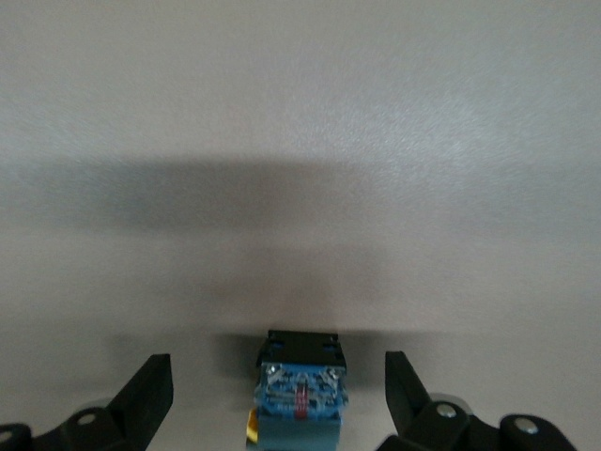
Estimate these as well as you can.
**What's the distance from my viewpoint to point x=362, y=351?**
Approximately 6.6 inches.

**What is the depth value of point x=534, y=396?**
Approximately 6.6 inches.

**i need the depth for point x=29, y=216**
Approximately 6.4 inches.

